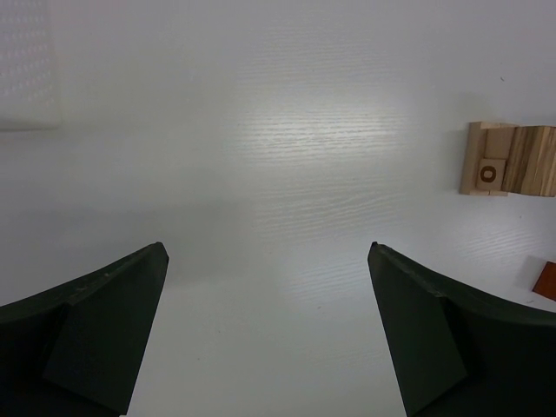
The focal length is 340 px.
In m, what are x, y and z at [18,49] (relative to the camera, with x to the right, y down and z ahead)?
(-0.164, -0.100, 0.210)

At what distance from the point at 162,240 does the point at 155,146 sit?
8.0 centimetres

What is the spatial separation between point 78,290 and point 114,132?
0.695ft

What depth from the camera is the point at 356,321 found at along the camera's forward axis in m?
0.356

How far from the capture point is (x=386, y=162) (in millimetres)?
331

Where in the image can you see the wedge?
(546,280)

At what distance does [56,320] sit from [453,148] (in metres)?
0.363

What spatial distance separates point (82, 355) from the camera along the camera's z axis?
0.289 ft

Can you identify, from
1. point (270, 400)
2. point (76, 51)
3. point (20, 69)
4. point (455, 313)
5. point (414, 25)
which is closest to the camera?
point (455, 313)

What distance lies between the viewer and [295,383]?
35.2 centimetres

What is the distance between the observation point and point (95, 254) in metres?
0.283

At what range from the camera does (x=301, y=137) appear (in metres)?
0.307

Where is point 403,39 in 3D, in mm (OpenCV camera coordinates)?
(113, -157, 313)

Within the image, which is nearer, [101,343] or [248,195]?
[101,343]

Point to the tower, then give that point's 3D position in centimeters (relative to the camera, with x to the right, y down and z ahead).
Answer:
[532, 162], at (21.5, -4.0, 28.9)

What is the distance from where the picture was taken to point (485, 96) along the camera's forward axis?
0.345 m

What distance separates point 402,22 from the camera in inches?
12.20

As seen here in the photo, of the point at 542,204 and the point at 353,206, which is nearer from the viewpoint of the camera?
the point at 353,206

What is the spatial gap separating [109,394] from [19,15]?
24.4cm
